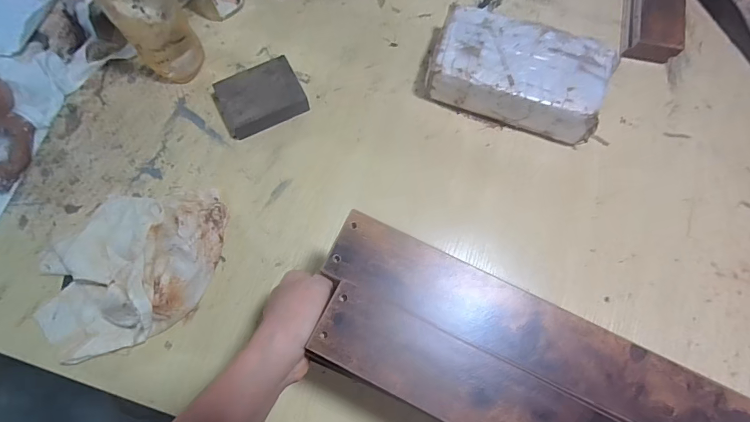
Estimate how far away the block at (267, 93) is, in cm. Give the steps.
Edge pixels: (219, 115), (299, 80)
Real size ≈ 10.9 cm
Apparent size = √((299 - 219)² + (115 - 80)²) = 87 px
Focal length ≈ 390 px
Distance = focal length × real size / apparent size = 390 × 10.9 / 87 = 48.9 cm
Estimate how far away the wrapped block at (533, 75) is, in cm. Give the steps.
Edge pixels: (433, 46), (603, 100)
Real size ≈ 22.3 cm
Apparent size = √((603 - 433)² + (100 - 46)²) = 178 px
Distance = focal length × real size / apparent size = 390 × 22.3 / 178 = 48.9 cm
